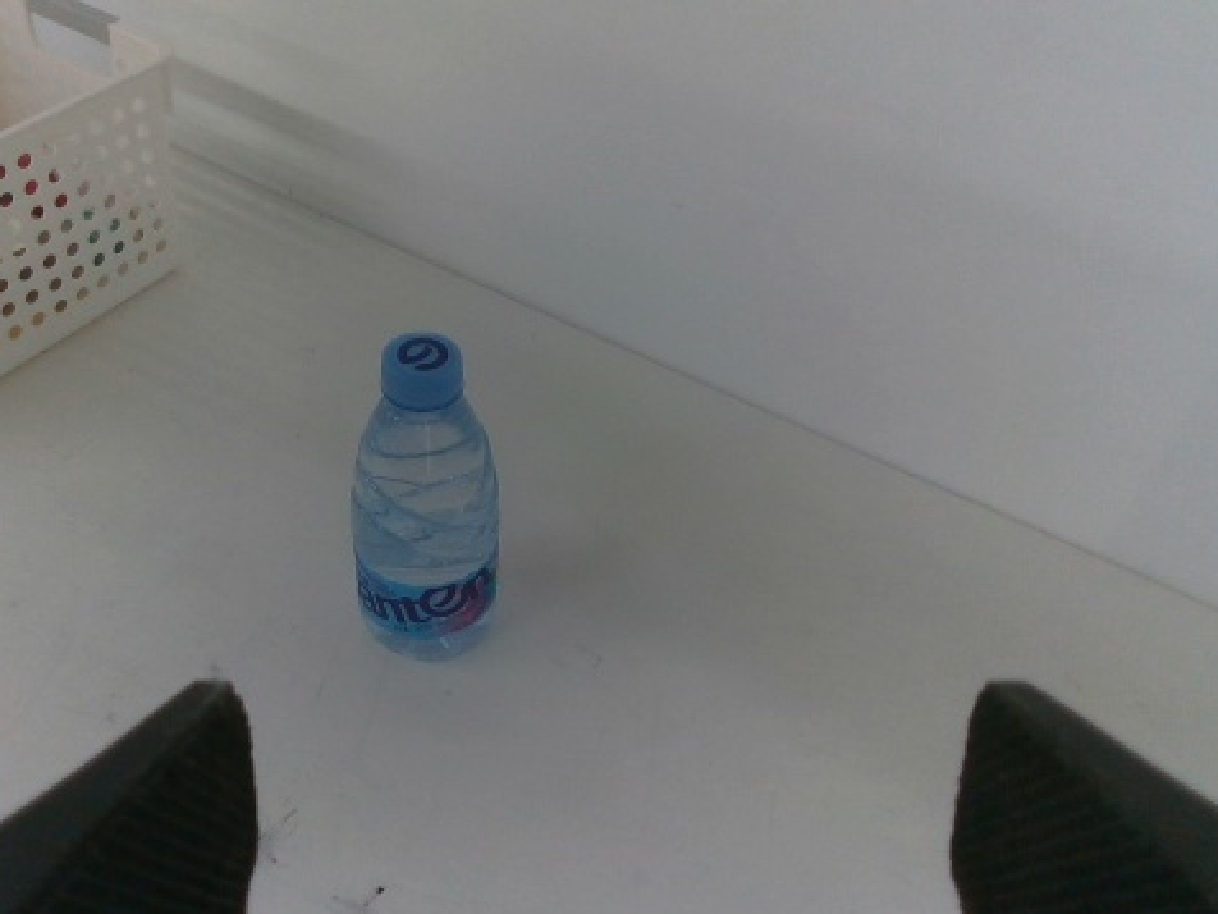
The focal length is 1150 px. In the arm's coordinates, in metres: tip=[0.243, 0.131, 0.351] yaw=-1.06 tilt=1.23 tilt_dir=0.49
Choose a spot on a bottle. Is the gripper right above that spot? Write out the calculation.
Bottle: at (423, 500)
Spot straight below the gripper: below the image
Offset right in the image ≈ -0.042 m
Offset up in the image ≈ 0.280 m
Image right, in the arm's axes = (cos(yaw), sin(yaw)) = (cos(-1.06), sin(-1.06)) = (0.489, -0.872)
Image up, in the arm's axes = (-sin(yaw), cos(yaw)) = (0.872, 0.489)
Move = offset right · image right + offset up · image up = -0.042 · (0.489, -0.872) + 0.280 · (0.872, 0.489) = (0.224, 0.174) m
New position = tip + move = (0.243, 0.131) + (0.224, 0.174) = (0.467, 0.305) m
Distance to move = √(0.224² + 0.174²) = 0.284 m
Lined up (within 0.02 m)? 0.284 ≥ 0.02, so no
